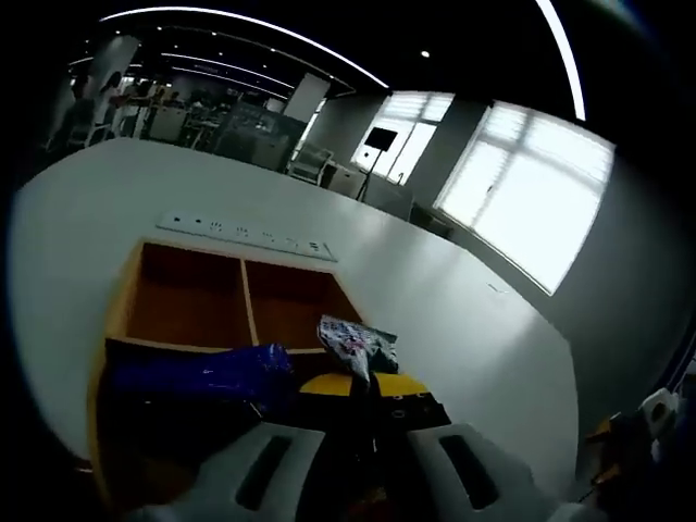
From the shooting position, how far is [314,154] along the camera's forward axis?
2.739 metres

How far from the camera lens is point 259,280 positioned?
7.79 inches

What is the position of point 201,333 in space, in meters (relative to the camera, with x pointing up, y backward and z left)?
(-0.053, -0.140, 0.123)

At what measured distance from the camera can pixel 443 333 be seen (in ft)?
1.111

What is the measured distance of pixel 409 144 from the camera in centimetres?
309.9

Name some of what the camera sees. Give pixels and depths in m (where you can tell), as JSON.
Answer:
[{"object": "colourful candy packet", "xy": [351, 338], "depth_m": 0.121}, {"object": "blue packet", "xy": [196, 373]}, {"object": "white power strip", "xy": [245, 234], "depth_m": 0.304}, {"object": "wooden divided box", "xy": [245, 308], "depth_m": 0.144}]

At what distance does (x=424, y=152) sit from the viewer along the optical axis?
2.836m

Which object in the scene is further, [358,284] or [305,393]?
[358,284]

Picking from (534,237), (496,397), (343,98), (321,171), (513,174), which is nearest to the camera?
(496,397)

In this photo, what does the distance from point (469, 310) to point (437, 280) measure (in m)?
0.118

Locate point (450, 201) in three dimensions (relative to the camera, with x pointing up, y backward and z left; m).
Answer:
(0.757, -2.534, -1.080)

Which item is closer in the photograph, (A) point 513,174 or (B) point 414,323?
(B) point 414,323

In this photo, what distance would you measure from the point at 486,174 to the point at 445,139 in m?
0.815

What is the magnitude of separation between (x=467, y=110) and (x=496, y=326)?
308.3 cm

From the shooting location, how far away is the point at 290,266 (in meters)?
0.209

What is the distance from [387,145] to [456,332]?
3138 mm

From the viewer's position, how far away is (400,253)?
0.613 metres

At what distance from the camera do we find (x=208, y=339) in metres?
0.139
